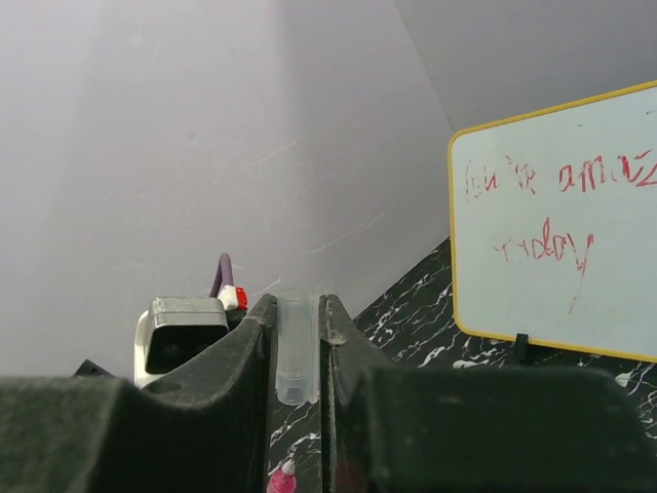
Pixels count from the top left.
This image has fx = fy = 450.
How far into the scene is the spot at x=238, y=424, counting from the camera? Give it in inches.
2.7 in.
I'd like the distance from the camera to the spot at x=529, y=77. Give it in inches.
26.0 in.
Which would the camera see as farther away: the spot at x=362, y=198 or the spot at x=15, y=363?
The spot at x=362, y=198.
